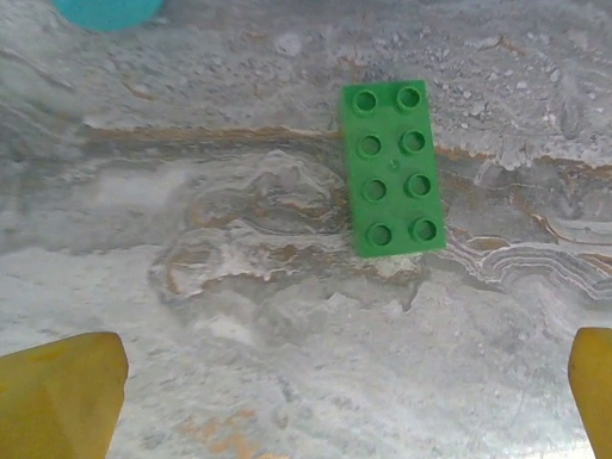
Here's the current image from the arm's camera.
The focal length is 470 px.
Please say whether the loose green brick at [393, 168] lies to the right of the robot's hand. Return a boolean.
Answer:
True
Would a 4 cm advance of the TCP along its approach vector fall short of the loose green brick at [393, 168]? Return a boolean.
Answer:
True
